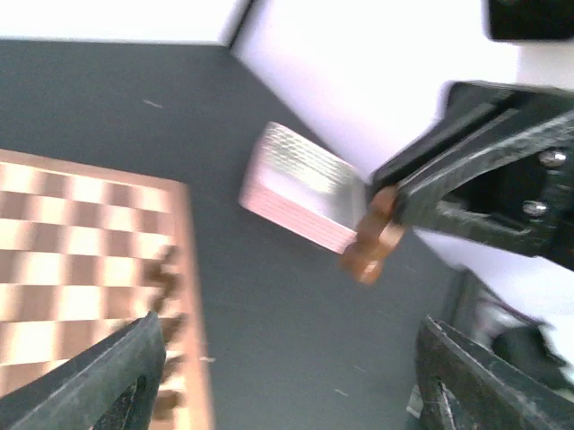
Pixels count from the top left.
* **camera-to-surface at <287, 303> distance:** 433 millimeters
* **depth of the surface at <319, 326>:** 437 millimeters
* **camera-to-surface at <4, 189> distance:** 311 millimeters
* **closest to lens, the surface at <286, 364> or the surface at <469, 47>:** the surface at <286, 364>
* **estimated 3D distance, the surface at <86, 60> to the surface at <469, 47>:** 620 millimeters
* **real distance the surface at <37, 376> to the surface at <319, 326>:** 290 millimeters
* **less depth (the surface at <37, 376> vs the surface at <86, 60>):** the surface at <37, 376>
